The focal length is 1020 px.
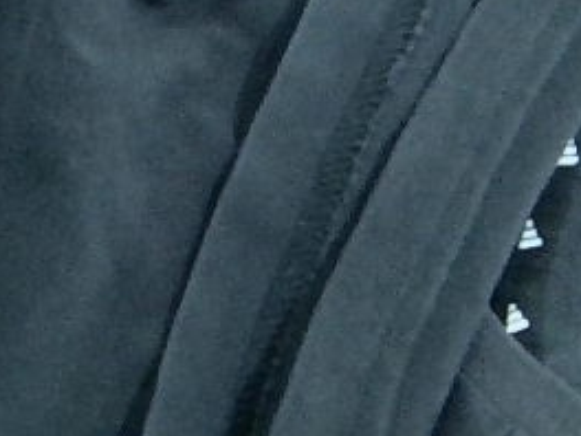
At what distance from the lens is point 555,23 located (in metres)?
0.216

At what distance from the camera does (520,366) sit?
0.686 feet

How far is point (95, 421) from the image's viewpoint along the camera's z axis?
17.5 cm

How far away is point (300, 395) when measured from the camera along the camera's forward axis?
18.6 cm

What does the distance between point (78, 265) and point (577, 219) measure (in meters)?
0.107

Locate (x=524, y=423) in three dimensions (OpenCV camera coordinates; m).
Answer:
(0.046, 0.041, 0.207)

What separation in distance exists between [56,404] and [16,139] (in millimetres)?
46

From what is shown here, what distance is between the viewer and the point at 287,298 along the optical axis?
188 mm

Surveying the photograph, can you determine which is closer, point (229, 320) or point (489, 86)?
point (229, 320)

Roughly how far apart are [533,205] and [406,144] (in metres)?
0.032

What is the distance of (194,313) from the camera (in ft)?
0.595

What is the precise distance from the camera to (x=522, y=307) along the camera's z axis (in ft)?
0.725

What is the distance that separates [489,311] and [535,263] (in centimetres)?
1.9

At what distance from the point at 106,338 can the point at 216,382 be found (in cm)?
2.1

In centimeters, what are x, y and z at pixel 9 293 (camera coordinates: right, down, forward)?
(-4.8, 1.3, 17.1)

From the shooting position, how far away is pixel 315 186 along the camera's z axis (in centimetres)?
19.3

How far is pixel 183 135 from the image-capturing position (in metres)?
0.184

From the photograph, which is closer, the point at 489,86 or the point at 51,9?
the point at 51,9

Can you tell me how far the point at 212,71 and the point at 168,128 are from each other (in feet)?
0.049

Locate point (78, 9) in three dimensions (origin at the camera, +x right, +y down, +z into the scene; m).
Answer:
(-0.038, -0.037, 0.181)
